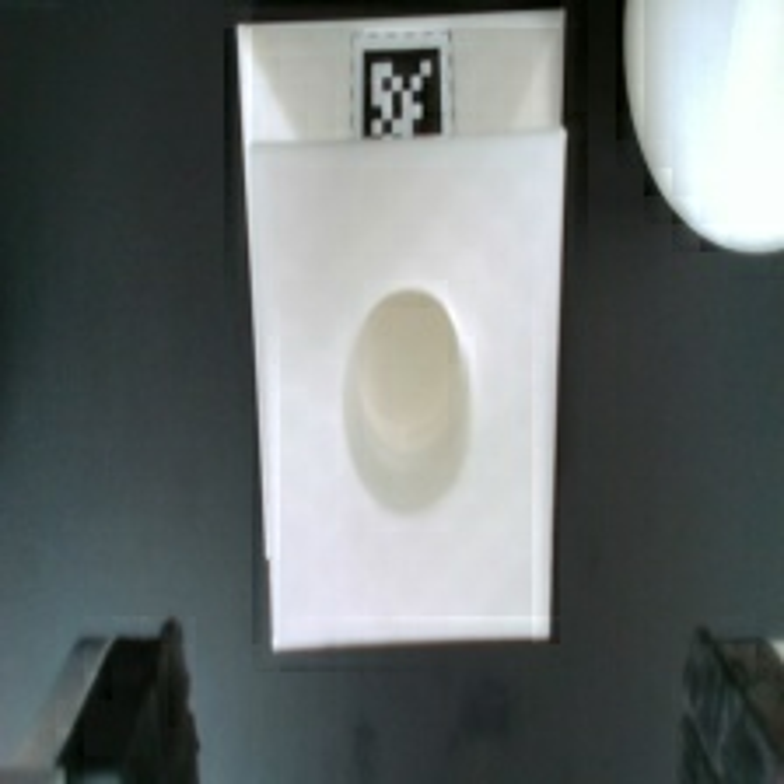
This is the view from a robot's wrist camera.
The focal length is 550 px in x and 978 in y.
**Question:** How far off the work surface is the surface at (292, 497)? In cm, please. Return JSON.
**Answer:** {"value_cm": 6.3}

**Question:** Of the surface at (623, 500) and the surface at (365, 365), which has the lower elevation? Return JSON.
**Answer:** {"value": "surface at (623, 500)"}

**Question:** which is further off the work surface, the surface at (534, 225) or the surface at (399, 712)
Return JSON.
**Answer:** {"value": "surface at (534, 225)"}

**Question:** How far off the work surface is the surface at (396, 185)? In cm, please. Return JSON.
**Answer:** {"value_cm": 6.2}

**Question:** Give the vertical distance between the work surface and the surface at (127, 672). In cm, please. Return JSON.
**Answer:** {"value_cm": 9.8}

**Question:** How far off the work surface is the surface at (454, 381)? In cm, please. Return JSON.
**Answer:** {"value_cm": 5.5}

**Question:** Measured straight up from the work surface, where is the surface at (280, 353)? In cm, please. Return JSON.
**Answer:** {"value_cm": 6.2}

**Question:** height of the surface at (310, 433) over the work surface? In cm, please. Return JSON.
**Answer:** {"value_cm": 6.2}

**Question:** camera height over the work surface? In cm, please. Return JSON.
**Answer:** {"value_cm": 16.4}

